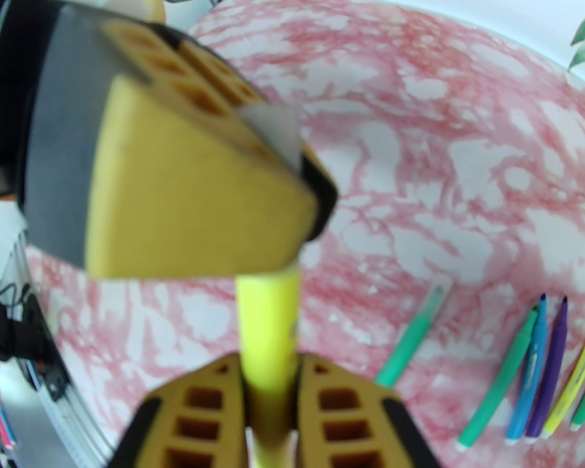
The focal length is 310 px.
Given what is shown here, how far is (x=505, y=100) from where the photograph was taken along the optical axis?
0.227 m

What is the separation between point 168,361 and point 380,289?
0.665ft

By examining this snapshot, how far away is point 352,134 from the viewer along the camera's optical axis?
27.8cm

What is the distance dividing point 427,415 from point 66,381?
42.4 cm

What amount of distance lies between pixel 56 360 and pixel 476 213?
1.717ft

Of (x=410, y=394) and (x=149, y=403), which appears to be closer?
(x=149, y=403)

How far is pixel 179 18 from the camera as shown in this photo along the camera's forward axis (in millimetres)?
581

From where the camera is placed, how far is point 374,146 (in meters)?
0.265

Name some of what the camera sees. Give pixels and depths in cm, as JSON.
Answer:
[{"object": "yellow marker", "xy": [269, 310], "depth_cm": 6.7}]

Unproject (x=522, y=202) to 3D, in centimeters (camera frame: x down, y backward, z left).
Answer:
(-1.6, -19.1, -21.3)

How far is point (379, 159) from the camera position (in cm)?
25.8

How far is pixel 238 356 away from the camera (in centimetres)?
8.2

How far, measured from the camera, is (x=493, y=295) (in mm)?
178

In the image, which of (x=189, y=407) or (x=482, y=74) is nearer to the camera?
(x=189, y=407)

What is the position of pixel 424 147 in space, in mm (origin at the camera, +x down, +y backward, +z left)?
(-67, -246, -137)

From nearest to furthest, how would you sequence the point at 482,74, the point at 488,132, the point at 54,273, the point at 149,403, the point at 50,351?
the point at 149,403 < the point at 488,132 < the point at 482,74 < the point at 50,351 < the point at 54,273

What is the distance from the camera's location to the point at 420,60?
0.284m

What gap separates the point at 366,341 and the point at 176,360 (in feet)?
0.565
